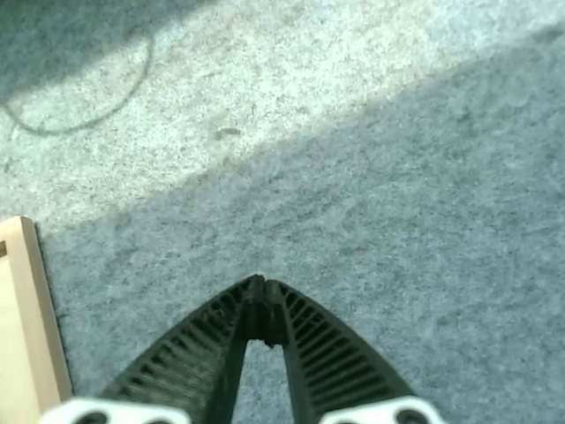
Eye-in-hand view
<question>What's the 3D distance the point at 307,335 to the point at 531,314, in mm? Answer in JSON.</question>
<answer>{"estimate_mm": 98}</answer>
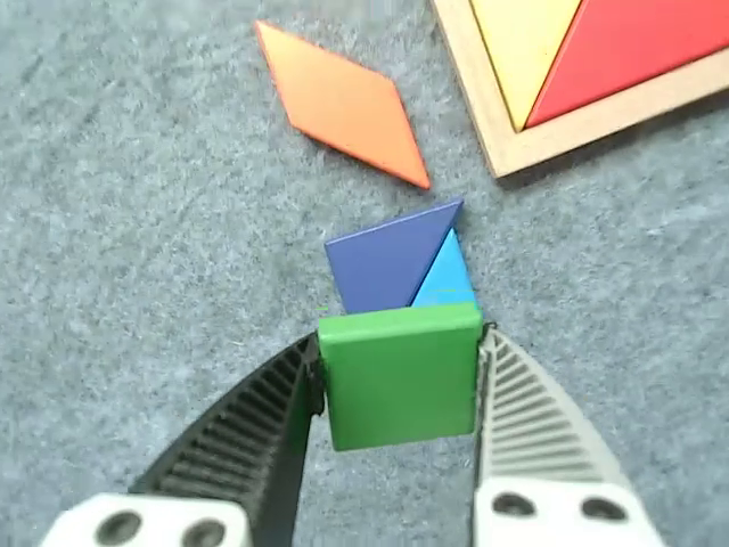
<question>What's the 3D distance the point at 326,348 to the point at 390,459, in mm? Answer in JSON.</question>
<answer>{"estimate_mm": 83}</answer>
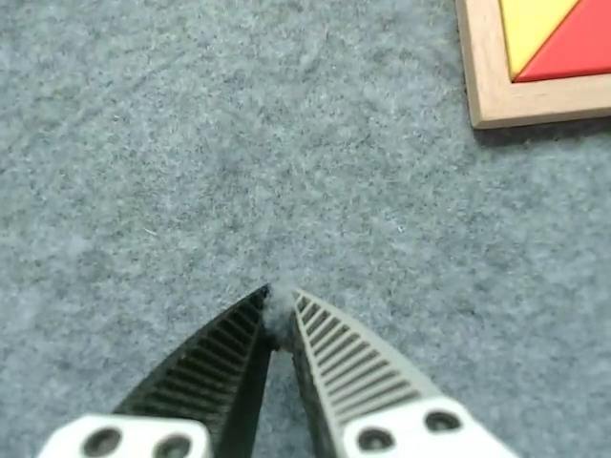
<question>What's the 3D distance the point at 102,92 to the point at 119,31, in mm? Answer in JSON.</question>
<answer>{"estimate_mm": 21}</answer>
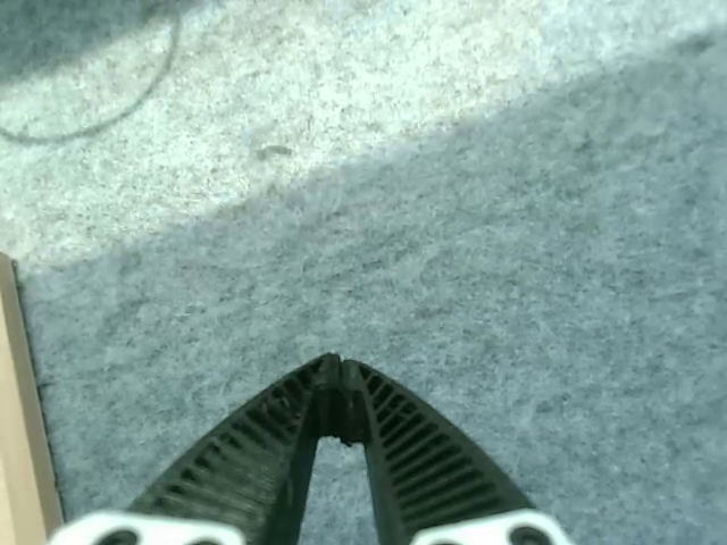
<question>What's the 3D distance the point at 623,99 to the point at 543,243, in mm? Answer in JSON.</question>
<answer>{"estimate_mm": 59}</answer>
